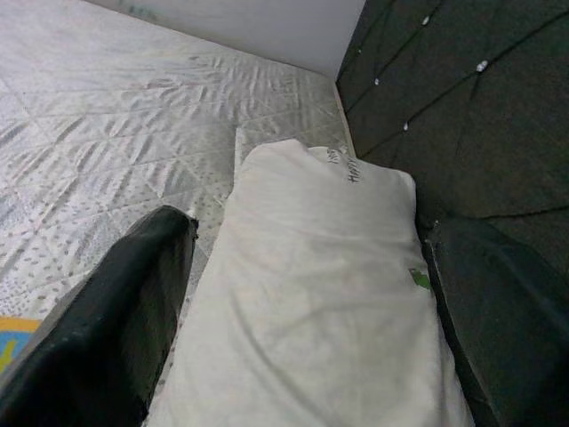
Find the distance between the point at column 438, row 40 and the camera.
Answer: 652 mm
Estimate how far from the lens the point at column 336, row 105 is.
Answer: 1123 mm
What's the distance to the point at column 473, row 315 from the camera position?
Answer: 82 mm
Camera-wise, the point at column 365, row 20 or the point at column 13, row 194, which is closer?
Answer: The point at column 13, row 194
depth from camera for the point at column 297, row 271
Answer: 383 mm
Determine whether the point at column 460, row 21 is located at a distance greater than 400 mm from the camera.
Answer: Yes
